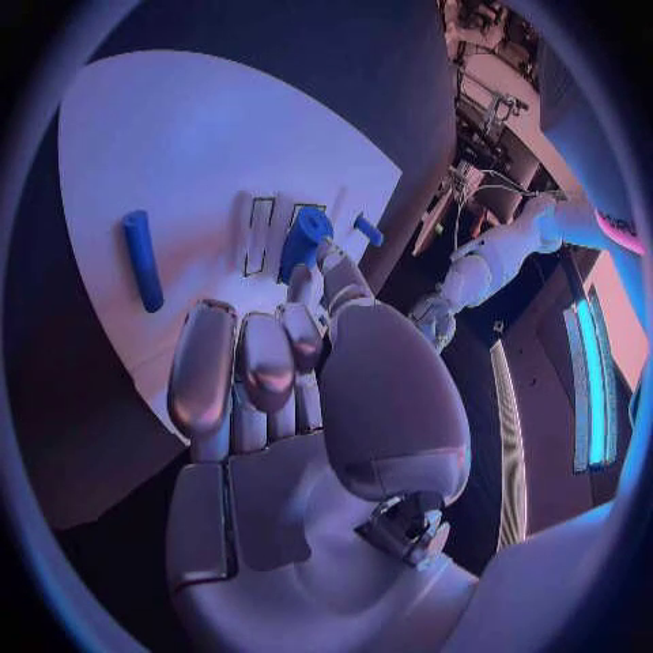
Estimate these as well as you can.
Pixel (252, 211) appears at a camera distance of 11 cm.
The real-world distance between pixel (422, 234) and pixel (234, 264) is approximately 181 cm.
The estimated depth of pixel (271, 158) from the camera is 11 cm.
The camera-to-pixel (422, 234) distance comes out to 151 cm.
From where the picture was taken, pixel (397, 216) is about 39 cm away.
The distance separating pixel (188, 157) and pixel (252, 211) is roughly 5 cm.
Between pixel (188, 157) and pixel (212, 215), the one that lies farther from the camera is pixel (212, 215).
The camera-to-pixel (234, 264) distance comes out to 14 cm.
